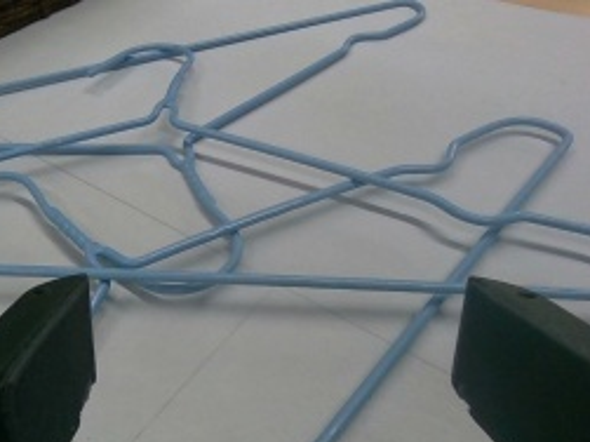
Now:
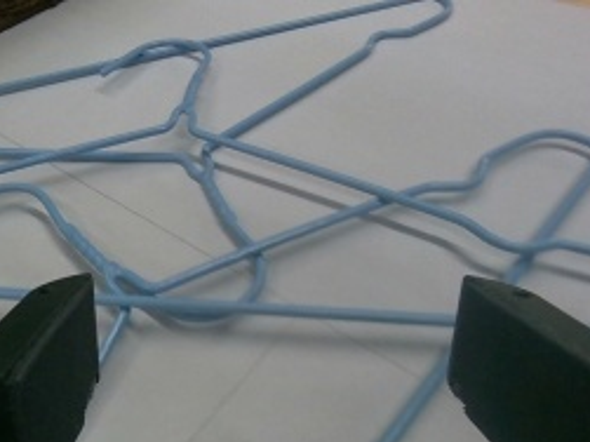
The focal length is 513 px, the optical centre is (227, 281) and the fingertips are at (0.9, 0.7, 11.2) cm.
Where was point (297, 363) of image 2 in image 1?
[271, 330]
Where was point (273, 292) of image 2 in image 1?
[249, 265]
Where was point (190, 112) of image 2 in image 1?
[172, 106]
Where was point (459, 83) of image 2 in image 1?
[431, 78]
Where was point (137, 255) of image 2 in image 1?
[118, 234]
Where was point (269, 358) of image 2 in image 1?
[245, 325]
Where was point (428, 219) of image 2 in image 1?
[400, 199]
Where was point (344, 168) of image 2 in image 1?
[320, 153]
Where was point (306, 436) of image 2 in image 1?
[279, 397]
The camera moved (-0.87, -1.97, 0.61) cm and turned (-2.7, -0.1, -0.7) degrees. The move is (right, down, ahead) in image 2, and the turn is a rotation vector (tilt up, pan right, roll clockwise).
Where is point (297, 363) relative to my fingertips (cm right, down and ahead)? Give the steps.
Same point in image 1: (271, 330)
Lens distortion: small
Without the rotation = (271, 330) rotated by (2.7, 0.1, 0.7) degrees = (271, 306)
Shift in y = 306 - 363 = -57 px
Pixels from centre = 306 - 281 = 25 px
Depth = (focal length * move down - pixels from centre * move ahead) / shift = (513 * (-1.97) - 25 * 0.61) / (-57) = (-1010.61 - 15.25) / (-57) = -1025.86 / (-57) = 18.0 cm
Right of the camera = (x - centre x) * depth / focal length = (297 - 227) * 18.0 / 513 = 2.5 cm
Down from the camera = (y - centre y) * depth / focal length = (363 - 281) * 18.0 / 513 = 2.9 cm
From the fingertips = (right, down, depth) - fingertips = (2.5, 2.9, 18.0) - (0.9, 0.7, 11.2) = (1.6, 2.2, 6.8) cm
Between the fingers? no
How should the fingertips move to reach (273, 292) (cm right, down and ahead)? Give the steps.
Same point in image 1: (249, 265)
Lens distortion: small
Without the rotation = (249, 265) rotated by (2.7, 0.1, 0.7) degrees = (250, 241)
Shift in y = 241 - 292 = -51 px
Pixels from centre = 241 - 281 = -40 px
Depth = (focal length * move down - pixels from centre * move ahead) / shift = (513 * (-1.97) - (-40) * 0.61) / (-51) = (-1010.61 - (-24.4)) / (-51) = -986.21 / (-51) = 19.3 cm
Right of the camera = (x - centre x) * depth / focal length = (273 - 227) * 19.3 / 513 = 1.7 cm
Down from the camera = (y - centre y) * depth / focal length = (292 - 281) * 19.3 / 513 = 0.4 cm
From the fingertips = (right, down, depth) - fingertips = (1.7, 0.4, 19.3) - (0.9, 0.7, 11.2) = (0.8, -0.3, 8.1) cm
Between the fingers? no
